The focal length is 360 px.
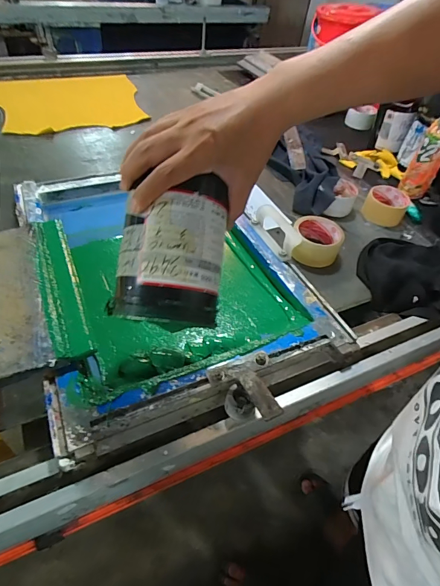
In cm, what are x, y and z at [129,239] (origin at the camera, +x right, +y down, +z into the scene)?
(-8.5, -5.0, 33.9)

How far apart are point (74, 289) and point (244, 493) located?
975 mm

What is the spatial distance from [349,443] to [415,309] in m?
0.942

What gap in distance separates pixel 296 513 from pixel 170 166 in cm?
118.7

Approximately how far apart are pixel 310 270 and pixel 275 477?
2.865ft

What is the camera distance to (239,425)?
42.9cm

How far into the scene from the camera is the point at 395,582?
37.5cm

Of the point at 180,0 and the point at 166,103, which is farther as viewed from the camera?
the point at 180,0

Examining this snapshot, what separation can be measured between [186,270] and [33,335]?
0.781ft

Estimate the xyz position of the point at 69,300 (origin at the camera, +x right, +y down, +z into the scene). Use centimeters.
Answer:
(-20.5, 1.0, 48.9)

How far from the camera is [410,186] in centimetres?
86.9

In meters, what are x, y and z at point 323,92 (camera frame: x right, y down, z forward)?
(0.094, -0.181, 0.326)

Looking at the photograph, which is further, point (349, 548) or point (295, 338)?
point (349, 548)

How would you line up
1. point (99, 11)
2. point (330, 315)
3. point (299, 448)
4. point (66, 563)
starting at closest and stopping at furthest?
point (330, 315)
point (66, 563)
point (299, 448)
point (99, 11)

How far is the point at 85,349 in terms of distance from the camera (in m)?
0.435

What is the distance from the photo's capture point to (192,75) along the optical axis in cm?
127.2

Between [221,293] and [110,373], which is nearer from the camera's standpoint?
[110,373]

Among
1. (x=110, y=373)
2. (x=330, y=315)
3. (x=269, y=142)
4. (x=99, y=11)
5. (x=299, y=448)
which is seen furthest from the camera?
(x=99, y=11)

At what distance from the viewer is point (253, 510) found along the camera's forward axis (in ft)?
3.722

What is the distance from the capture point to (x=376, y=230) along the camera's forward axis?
2.561 feet

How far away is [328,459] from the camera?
4.282 feet

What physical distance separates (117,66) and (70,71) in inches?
6.08

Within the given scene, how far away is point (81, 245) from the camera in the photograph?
0.629m
